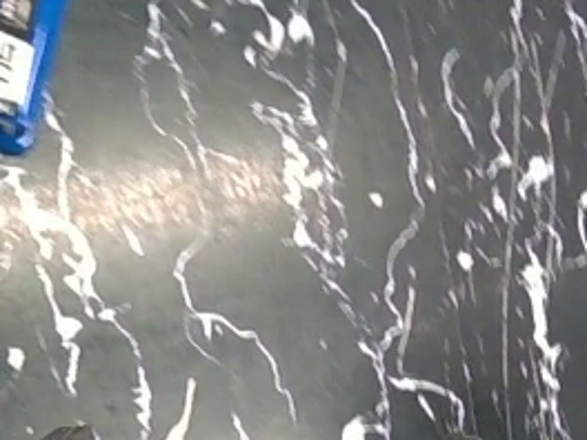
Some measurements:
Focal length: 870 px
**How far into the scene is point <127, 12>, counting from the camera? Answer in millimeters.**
331 mm

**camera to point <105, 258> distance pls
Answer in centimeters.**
31.7 cm

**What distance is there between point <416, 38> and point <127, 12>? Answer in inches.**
4.8 in

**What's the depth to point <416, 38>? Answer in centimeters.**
37.7 cm

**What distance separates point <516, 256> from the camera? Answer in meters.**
0.387 m

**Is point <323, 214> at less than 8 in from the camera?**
no

